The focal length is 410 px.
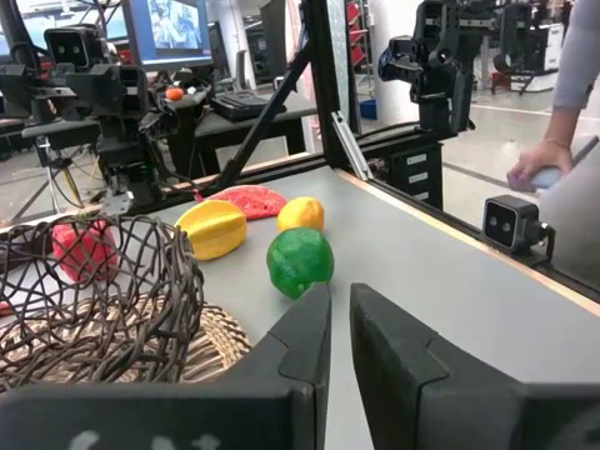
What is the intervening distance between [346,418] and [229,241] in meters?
0.237

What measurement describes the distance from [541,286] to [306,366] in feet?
0.993

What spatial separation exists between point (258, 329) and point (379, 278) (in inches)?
4.39

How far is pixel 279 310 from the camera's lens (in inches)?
13.07

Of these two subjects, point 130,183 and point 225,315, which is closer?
point 225,315

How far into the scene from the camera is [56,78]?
50.2 cm

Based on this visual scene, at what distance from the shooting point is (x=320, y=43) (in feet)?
2.304

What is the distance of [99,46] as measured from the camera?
0.482 metres

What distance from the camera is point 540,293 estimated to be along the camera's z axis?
29.8 centimetres

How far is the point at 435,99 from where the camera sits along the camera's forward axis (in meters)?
0.837

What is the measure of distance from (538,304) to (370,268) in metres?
0.132

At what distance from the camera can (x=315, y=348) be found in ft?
0.223

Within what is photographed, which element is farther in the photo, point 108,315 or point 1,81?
point 1,81

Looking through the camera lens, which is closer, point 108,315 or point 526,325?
point 526,325

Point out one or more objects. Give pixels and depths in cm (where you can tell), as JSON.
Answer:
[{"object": "basket", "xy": [51, 300]}, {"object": "lime", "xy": [300, 260], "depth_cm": 33.8}]

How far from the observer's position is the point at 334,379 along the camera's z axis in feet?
0.868

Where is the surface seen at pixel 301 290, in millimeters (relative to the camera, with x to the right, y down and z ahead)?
(1, 55, 338)

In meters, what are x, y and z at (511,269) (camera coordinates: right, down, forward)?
(0.172, 0.036, 0.325)
